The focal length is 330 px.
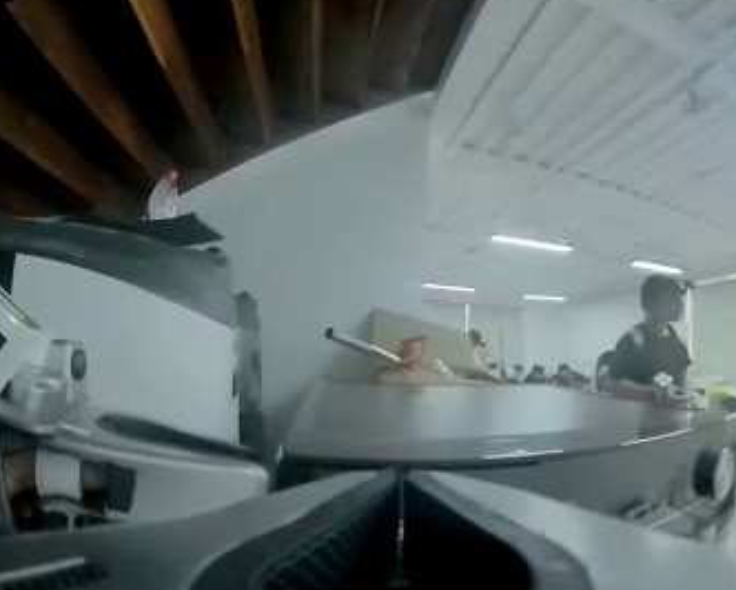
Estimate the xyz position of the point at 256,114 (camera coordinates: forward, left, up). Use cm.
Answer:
(140.7, 52.0, 81.8)

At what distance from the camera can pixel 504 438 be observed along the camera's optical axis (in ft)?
0.880

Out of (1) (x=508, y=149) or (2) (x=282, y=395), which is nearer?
(2) (x=282, y=395)

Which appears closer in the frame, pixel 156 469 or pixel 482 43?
pixel 156 469

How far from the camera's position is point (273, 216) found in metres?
1.666

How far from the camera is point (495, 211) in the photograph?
3.548m

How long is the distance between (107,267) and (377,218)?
59.87 inches

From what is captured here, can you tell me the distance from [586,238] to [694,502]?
441.1 centimetres

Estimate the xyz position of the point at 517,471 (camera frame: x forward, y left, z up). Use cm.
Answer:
(22.2, -11.3, -13.6)

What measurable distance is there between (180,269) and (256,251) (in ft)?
4.071

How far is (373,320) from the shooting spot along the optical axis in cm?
164.5

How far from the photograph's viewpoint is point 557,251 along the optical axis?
3910 mm

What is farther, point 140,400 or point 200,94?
point 200,94

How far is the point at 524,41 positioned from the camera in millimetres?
1244

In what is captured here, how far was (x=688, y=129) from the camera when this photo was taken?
169.1 centimetres

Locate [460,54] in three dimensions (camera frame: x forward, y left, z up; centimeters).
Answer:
(141.4, -42.5, 119.7)

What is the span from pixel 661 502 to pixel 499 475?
0.218 m

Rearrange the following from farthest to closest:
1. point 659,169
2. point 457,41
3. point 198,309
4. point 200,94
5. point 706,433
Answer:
point 659,169 > point 457,41 > point 200,94 > point 198,309 > point 706,433

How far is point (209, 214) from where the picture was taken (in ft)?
5.251

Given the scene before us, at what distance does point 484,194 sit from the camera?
318.2 cm

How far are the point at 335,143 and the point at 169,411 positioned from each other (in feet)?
5.601

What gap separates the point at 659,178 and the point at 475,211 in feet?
6.385

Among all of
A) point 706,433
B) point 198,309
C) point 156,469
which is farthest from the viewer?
point 198,309
